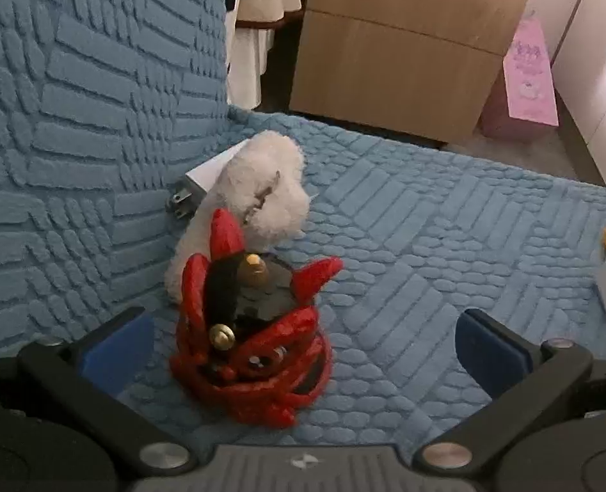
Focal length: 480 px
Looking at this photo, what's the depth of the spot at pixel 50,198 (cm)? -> Somewhere near 14.5 cm.
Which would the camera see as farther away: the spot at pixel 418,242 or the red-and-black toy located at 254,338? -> The more distant is the spot at pixel 418,242.
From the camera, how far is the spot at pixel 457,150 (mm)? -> 1029 mm or so.
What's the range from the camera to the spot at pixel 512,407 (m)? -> Its depth is about 0.073 m.
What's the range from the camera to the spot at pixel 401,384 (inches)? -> Depth: 8.8 in.
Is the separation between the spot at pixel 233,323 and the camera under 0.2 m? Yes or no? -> yes
